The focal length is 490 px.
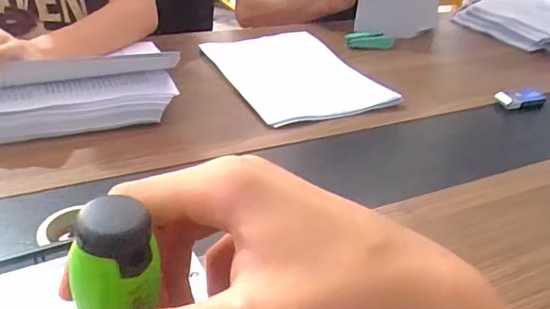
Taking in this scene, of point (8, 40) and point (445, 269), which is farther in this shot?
point (8, 40)

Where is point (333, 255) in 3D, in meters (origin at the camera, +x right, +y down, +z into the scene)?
(0.020, 0.034, 0.164)

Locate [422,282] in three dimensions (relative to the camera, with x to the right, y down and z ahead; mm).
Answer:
(50, 43, 166)

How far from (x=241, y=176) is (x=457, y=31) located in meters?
1.263

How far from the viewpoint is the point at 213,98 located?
27.62 inches

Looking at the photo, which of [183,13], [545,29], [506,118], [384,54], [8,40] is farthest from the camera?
[183,13]

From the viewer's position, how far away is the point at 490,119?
0.841 m

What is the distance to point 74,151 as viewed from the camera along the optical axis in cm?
56.8

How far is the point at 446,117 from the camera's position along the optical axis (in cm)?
83.9

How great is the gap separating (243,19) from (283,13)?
4.43 inches

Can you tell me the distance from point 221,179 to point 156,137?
0.460 metres

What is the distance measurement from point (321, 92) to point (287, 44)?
0.637 feet

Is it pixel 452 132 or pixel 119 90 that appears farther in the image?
pixel 452 132

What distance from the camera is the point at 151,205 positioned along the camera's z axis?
179mm

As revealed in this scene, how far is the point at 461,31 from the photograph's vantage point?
128.3cm

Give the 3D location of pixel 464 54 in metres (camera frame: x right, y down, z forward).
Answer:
(0.503, -0.264, 1.301)

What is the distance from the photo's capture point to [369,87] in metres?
0.756

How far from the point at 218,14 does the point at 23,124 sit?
180.5 centimetres

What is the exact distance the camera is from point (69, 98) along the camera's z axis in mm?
614

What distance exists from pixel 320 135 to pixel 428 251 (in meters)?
0.505

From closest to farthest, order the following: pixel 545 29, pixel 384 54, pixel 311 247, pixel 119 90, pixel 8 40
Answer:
pixel 311 247
pixel 8 40
pixel 119 90
pixel 384 54
pixel 545 29

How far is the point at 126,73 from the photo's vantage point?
65.5cm
